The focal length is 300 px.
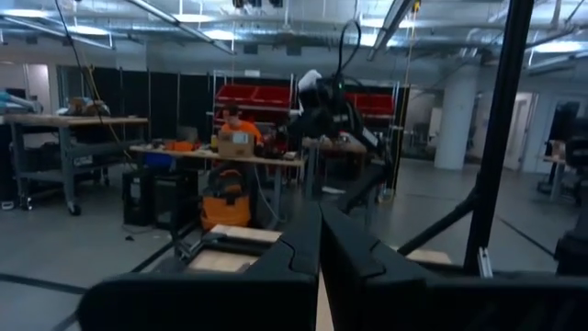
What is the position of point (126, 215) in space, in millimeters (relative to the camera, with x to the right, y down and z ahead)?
(-1714, 477, 2987)

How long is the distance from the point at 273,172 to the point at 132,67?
3.46 meters

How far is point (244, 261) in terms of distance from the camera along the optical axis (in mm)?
803

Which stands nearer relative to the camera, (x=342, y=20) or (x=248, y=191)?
(x=248, y=191)

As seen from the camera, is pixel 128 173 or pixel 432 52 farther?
pixel 432 52

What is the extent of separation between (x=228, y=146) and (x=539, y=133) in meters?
5.21

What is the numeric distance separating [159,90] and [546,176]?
648.7cm

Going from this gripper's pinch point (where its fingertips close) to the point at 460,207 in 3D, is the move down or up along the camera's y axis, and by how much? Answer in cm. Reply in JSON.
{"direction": "down", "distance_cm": 7.8}

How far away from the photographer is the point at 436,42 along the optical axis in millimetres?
4484

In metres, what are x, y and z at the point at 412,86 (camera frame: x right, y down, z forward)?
(1.947, -1.366, 4.974)

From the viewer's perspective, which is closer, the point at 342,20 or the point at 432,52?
the point at 342,20

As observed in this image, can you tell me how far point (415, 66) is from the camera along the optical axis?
491.9 centimetres

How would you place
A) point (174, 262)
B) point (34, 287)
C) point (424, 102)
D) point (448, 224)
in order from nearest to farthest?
1. point (174, 262)
2. point (448, 224)
3. point (34, 287)
4. point (424, 102)

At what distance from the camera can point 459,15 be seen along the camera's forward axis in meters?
3.96

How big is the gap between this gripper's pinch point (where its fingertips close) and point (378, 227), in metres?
3.31

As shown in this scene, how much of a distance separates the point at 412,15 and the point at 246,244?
4168 millimetres

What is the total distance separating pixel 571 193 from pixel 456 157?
1735mm

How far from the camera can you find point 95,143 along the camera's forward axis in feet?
11.45

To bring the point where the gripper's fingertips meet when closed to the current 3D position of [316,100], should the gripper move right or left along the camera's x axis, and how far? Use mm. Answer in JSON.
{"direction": "right", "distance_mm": 35}

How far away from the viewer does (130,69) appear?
4.88 meters

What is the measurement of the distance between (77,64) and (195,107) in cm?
198.7

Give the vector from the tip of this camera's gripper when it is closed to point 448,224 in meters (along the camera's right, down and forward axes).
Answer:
(0.374, 0.123, 0.634)

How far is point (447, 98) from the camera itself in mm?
4926

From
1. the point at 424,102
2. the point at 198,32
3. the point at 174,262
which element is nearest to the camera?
the point at 174,262

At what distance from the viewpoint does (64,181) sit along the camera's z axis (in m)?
3.10

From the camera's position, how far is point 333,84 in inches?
26.89

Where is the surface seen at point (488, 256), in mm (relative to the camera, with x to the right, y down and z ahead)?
(472, 215, 723)
